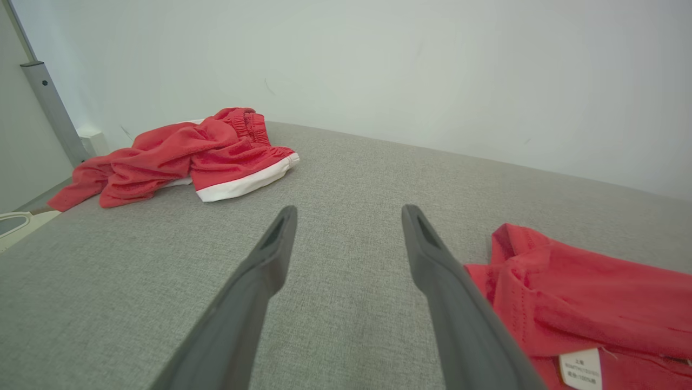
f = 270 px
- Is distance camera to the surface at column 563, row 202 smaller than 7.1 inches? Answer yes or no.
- no
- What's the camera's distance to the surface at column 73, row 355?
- Somewhere near 6.0 inches.
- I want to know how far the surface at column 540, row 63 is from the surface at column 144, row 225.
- The distance is about 25.9 inches.
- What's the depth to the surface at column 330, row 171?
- Around 12.8 inches.
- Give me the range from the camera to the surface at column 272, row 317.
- I'd estimate 7.1 inches.
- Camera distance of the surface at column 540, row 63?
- Its depth is about 18.6 inches.
